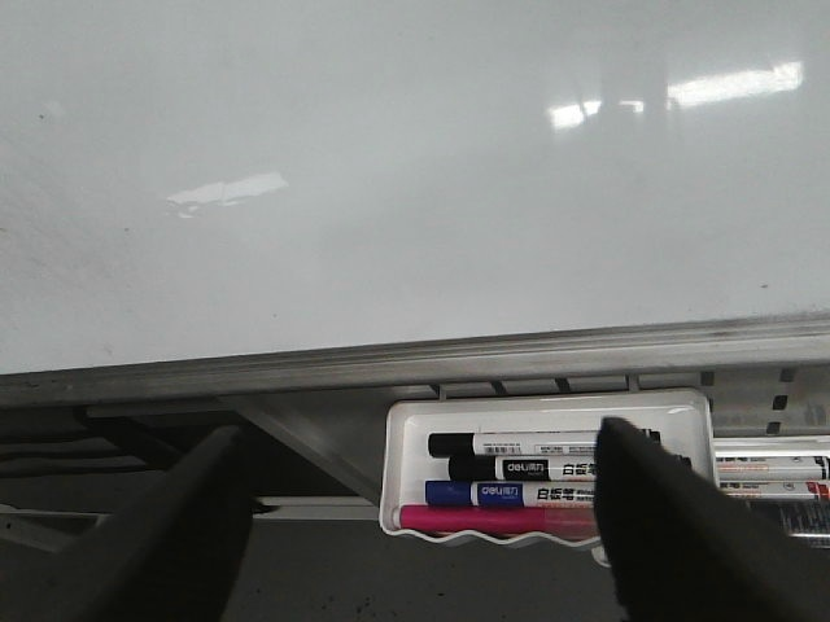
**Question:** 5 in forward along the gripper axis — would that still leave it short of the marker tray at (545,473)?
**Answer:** Yes.

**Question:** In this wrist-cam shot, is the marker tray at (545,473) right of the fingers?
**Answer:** Yes.

